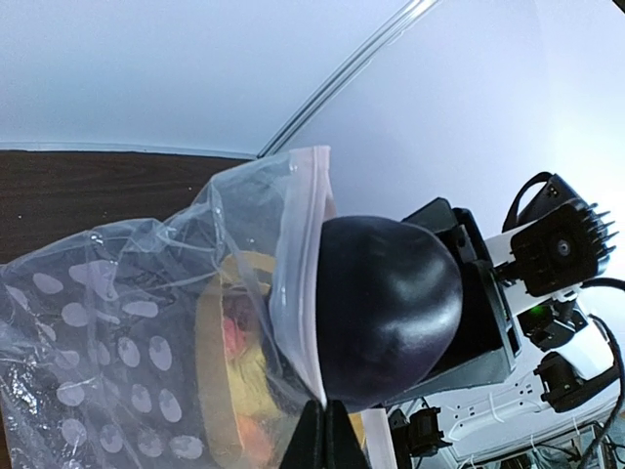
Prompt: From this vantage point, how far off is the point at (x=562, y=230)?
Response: 12.4 cm

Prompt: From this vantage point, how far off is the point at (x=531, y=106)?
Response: 55.0 cm

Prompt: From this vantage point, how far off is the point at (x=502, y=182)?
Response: 60.9 cm

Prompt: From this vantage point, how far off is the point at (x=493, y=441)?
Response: 65.8 cm

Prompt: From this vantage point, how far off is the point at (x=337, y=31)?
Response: 62.4 cm

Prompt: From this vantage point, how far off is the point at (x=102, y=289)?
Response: 28.8 cm

